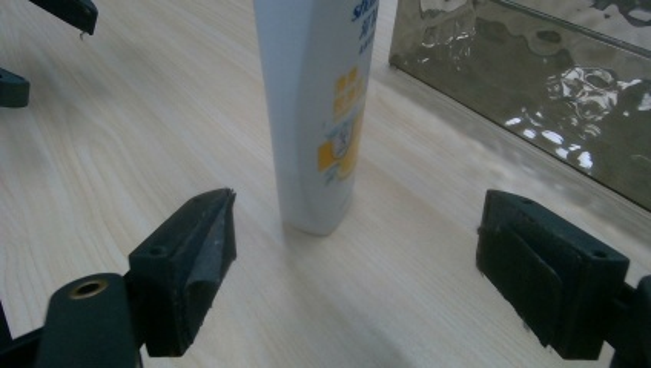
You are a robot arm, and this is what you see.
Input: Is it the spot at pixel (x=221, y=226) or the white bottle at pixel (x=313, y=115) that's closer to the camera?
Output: spot at pixel (x=221, y=226)
